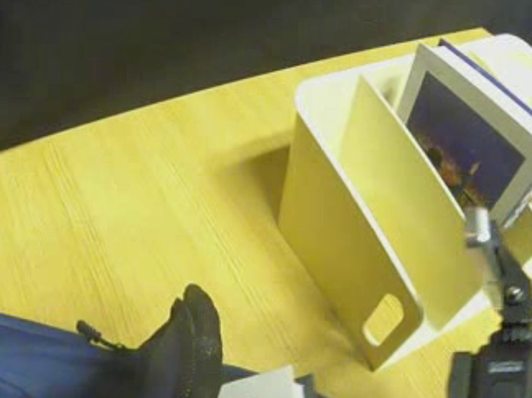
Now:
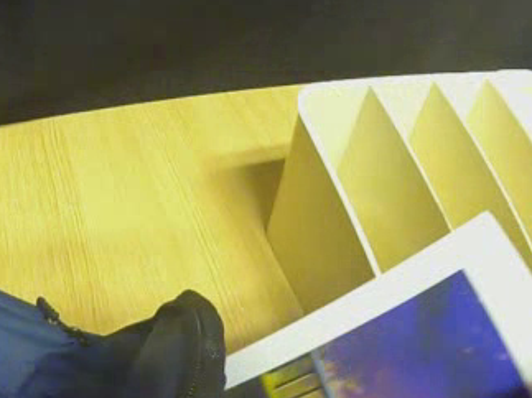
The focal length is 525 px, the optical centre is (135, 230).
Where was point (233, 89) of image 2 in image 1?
[221, 85]
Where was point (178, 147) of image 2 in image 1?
[179, 149]
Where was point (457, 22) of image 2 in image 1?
out of view
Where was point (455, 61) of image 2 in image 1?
[433, 26]
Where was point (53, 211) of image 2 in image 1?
[69, 230]
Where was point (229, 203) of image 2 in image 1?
[237, 198]
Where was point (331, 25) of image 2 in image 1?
[309, 11]
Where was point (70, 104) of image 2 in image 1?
[65, 121]
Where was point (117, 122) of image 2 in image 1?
[115, 132]
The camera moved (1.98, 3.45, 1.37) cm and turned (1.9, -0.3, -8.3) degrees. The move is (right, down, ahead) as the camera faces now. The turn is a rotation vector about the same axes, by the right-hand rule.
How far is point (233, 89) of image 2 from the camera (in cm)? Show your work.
Match in image 1: (221, 85)
Lens distortion: too large to triangulate
Depth by eye ≈ 71.0 cm
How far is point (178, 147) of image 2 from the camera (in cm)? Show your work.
Match in image 1: (179, 149)
Lens distortion: too large to triangulate
Depth by eye ≈ 65.3 cm
